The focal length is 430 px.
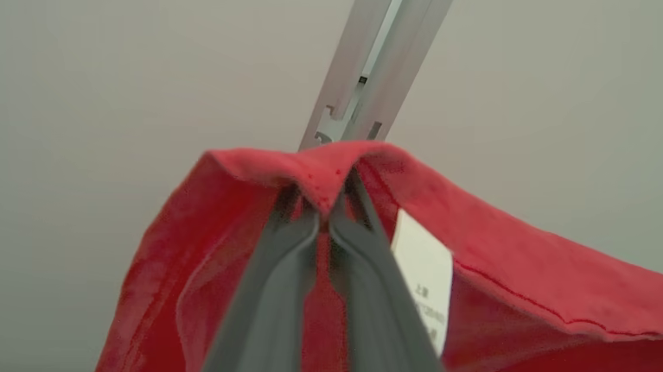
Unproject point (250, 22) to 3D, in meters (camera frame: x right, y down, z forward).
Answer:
(-0.064, -0.129, 0.320)

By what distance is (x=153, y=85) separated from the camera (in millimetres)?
331

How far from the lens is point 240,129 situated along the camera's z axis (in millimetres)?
367

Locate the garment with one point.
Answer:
(533, 317)

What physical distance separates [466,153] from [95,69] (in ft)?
1.13

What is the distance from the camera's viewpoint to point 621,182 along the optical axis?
1.614 ft

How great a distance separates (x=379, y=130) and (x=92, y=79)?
0.25 meters

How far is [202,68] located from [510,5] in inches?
10.45

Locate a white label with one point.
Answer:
(423, 277)

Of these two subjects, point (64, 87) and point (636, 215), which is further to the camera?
point (636, 215)

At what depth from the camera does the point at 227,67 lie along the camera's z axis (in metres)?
0.34

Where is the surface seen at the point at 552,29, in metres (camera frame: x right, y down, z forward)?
(0.198, -0.140, 0.374)

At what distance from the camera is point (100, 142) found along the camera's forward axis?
1.142ft

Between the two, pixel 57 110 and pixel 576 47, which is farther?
pixel 576 47

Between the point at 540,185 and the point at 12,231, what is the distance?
0.53 meters

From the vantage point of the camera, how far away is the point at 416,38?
354mm

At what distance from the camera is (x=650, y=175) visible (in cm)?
49.5

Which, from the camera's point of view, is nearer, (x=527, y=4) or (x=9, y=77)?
(x=9, y=77)

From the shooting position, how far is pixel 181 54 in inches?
12.69
